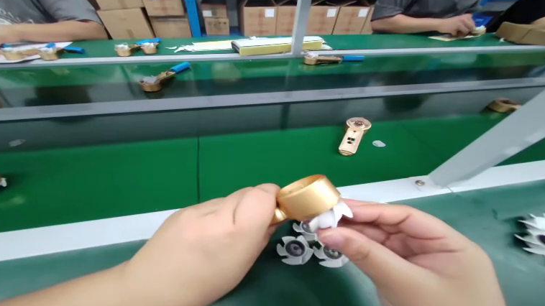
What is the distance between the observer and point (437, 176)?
1.080ft

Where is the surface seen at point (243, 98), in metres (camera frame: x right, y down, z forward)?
(-0.120, -0.293, 0.905)

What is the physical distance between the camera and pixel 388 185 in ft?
1.074

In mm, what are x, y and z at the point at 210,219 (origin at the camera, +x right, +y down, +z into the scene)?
(-42, 59, 147)

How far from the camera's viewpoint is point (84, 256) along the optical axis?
8.21 inches

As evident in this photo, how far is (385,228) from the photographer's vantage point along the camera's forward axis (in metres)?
0.176

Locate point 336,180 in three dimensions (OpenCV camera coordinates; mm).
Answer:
(98, 56, 351)

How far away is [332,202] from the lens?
0.488 ft

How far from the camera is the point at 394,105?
5.305 ft

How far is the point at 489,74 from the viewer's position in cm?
176.7

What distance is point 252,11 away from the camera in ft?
5.858

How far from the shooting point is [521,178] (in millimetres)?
358
